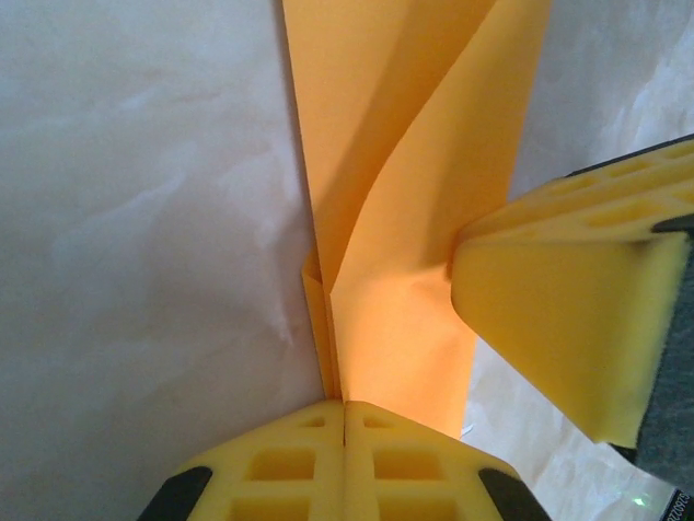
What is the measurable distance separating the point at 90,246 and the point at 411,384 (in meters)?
0.073

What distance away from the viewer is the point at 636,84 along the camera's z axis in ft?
0.549

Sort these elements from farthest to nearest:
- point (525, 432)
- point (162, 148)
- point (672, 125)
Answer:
point (672, 125)
point (525, 432)
point (162, 148)

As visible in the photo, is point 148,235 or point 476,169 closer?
point 148,235

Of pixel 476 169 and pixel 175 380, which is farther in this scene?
pixel 476 169

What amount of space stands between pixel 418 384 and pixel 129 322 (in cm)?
6.6

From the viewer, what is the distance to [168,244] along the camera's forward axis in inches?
2.63

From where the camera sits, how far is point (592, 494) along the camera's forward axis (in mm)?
204

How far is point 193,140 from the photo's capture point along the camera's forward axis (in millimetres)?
67

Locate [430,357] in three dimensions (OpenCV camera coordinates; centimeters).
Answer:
(2.0, 2.3, 10.3)

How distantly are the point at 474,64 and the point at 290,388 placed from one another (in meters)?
0.082

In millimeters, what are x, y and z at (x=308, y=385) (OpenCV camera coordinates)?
(-8, 26, 88)

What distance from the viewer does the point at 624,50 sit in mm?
157

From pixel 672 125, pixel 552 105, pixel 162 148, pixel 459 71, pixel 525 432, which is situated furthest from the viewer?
pixel 672 125

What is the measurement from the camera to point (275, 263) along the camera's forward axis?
79 mm

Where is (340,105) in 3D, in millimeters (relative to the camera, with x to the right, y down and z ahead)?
(-1, -29, 81)

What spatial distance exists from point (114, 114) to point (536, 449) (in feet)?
0.557

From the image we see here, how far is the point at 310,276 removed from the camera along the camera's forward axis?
84 millimetres

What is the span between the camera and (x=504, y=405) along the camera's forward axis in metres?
0.139

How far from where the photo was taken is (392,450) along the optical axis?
2.80 inches

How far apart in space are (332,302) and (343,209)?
0.060 ft

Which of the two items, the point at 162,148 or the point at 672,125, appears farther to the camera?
the point at 672,125

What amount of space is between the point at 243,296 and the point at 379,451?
0.035 metres
